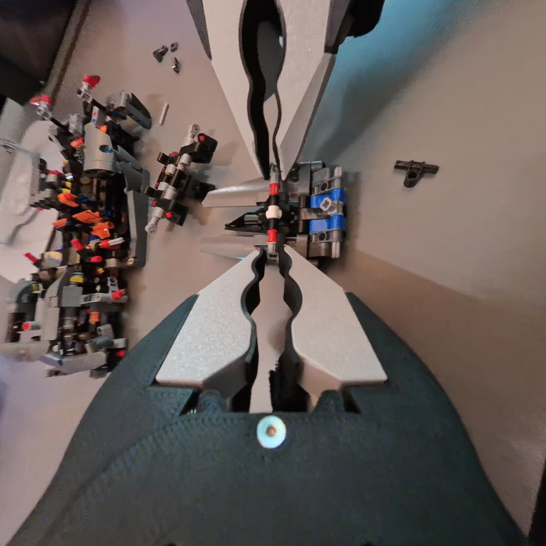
What is the depth value of the spot at pixel (190, 138)? Tell me briefly. -> Looks like 0.194 m.
depth from camera for the spot at pixel (196, 314)
Tell me briefly. -> Roughly 0.084 m.
Can you tell how much farther the camera is from the spot at pixel (33, 424) than from the spot at pixel (455, 200)? Tell me briefly. -> By about 0.106 m.
How far away does the spot at pixel (337, 183) sit from the point where this was shot? Tell me briefly. -> Depth: 0.138 m.
What's the camera-distance offset of the spot at pixel (72, 49) beyond the spot at pixel (363, 164)? Answer in a sentence. -> Depth difference is 0.193 m.
Measure the straight-line distance from the spot at pixel (190, 138) to the spot at pixel (72, 49). Tell me briefly. -> approx 0.365 m
